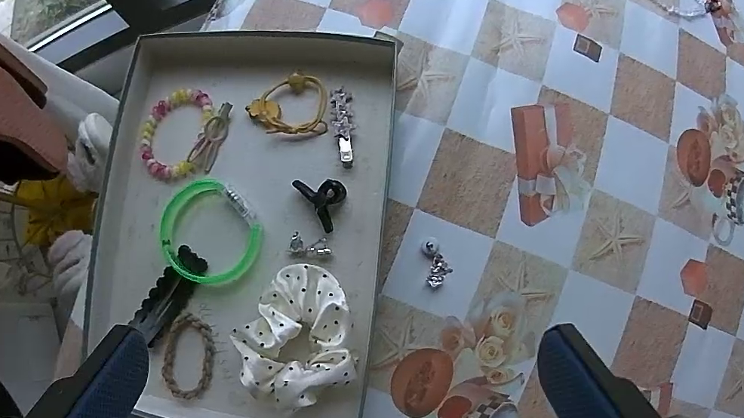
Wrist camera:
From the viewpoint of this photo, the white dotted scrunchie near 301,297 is 11.9 inches away.
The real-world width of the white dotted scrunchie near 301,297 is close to 3.0 inches.
